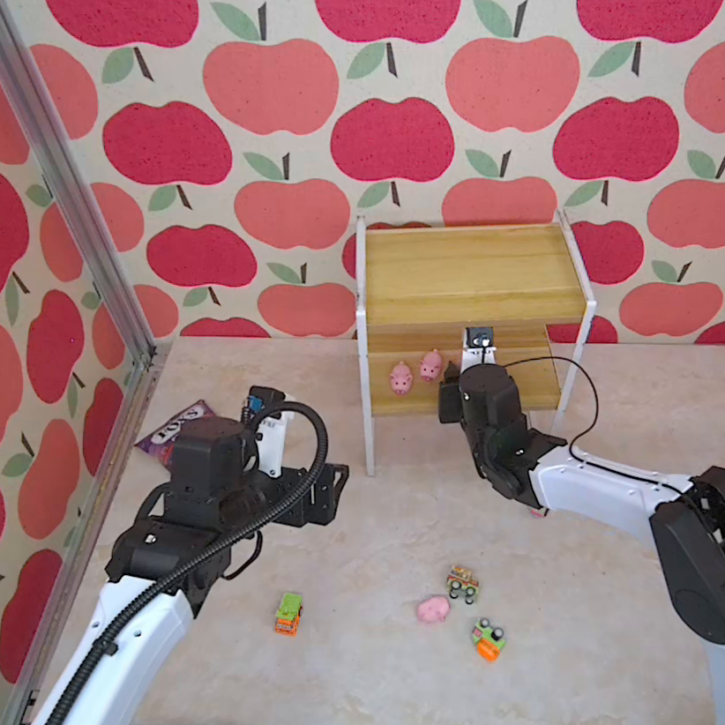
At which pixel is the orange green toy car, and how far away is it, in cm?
(287, 617), 87.8 cm
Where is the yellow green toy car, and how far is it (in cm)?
(461, 583), 90.3 cm
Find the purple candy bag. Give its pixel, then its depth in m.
(160, 442), 1.062 m
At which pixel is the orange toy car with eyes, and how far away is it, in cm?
(489, 639), 86.0 cm
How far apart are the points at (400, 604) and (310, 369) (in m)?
0.488
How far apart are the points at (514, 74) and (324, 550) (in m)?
0.738
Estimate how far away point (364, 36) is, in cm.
86.9
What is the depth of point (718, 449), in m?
1.095
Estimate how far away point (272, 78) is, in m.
0.901
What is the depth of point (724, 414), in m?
1.134
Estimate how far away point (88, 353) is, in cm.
109.6
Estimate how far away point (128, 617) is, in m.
0.487
